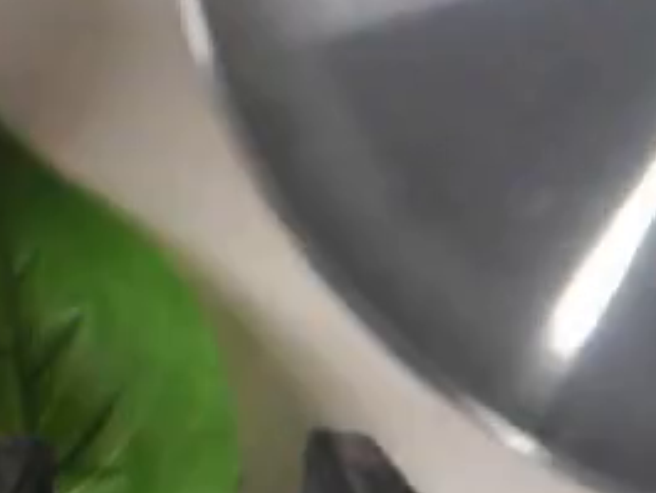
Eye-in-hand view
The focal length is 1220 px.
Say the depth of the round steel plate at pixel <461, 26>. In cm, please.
25.2 centimetres

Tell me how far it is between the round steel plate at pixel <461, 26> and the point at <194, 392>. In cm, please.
9.3 centimetres

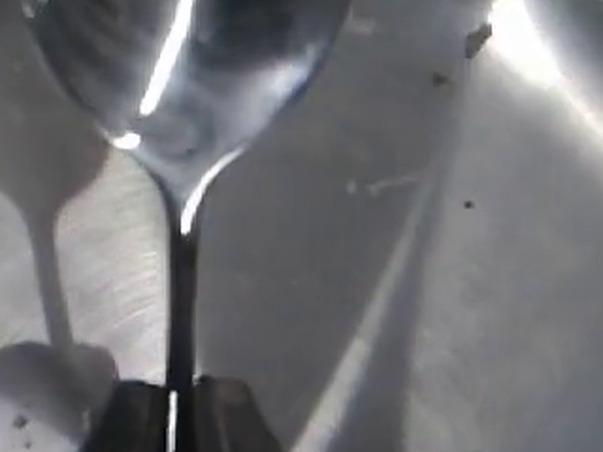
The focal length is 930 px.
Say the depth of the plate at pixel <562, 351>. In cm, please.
19.2 centimetres

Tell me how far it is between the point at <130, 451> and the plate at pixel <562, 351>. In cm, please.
11.8 centimetres

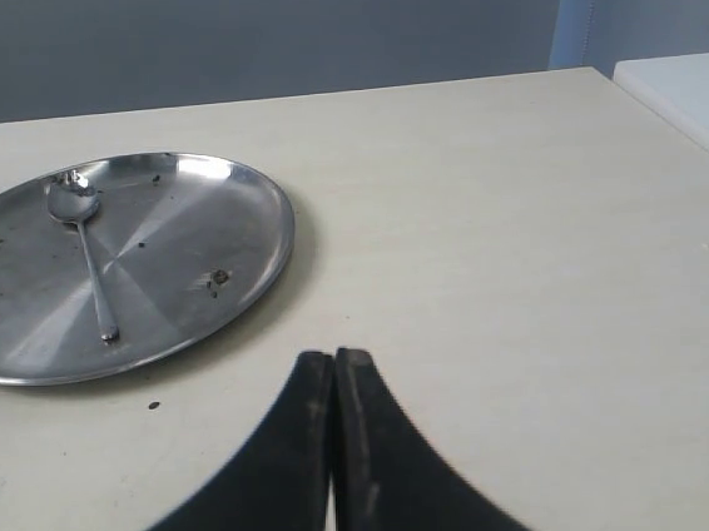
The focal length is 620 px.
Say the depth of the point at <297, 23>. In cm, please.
78.4 centimetres

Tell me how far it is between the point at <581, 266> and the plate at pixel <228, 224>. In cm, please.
25.3 centimetres

